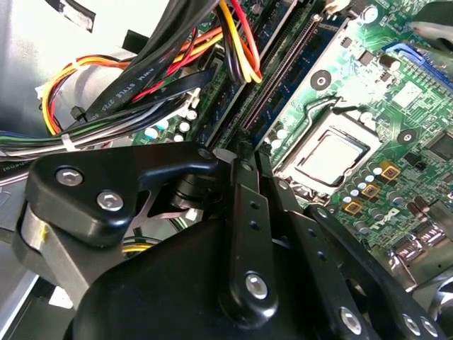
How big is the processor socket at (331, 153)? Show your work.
True size: about 5.5 cm
Edge pixels: (304, 186), (357, 122)
Size in pixels = sqrt((357 - 304)^2 + (186 - 122)^2) = 83 px
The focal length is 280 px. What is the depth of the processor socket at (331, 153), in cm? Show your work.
Depth = focal length * true size / size in pixels = 280 * 5.5 / 83 = 18.6 cm
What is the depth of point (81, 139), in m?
0.10
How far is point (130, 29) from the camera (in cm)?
10.3
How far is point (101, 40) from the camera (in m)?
0.10
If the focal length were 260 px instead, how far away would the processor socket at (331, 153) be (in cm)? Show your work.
Depth = focal length * true size / size in pixels = 260 * 5.5 / 83 = 17.2 cm
